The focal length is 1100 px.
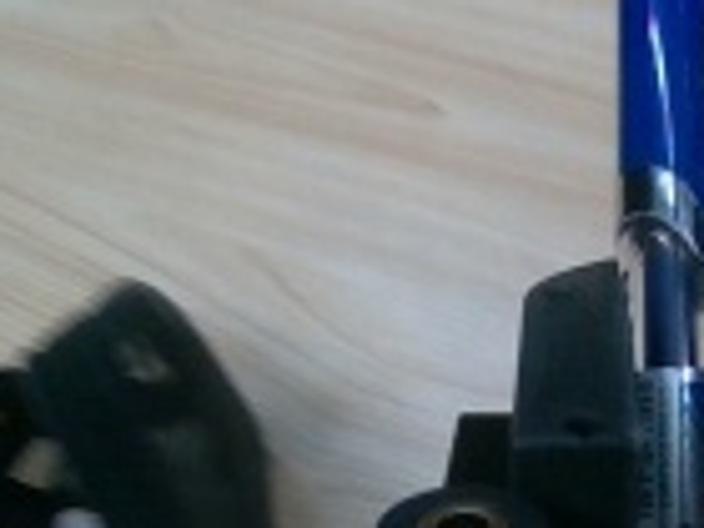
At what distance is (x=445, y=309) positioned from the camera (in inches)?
10.22

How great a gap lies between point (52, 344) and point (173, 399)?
23 mm

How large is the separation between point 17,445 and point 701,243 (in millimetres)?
176

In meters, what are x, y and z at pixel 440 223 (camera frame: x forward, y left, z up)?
(0.275, -0.023, 0.010)

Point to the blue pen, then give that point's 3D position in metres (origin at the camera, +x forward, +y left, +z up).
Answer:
(676, 88), at (0.105, -0.032, 0.018)

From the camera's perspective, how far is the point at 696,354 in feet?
0.317

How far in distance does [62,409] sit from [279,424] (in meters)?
0.070

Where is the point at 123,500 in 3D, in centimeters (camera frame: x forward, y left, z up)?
(18.6, 3.6, -3.8)

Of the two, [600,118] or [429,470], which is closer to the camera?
[429,470]

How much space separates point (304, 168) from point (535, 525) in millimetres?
232

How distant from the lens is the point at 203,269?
0.289 metres

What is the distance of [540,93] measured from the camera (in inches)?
11.40

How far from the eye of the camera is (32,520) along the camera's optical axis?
9.91 inches

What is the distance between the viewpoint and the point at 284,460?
0.250 m

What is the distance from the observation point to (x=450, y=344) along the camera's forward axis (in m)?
0.254

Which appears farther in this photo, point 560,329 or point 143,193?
point 143,193

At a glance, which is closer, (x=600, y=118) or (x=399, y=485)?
(x=399, y=485)

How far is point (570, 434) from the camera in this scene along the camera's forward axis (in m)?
0.076
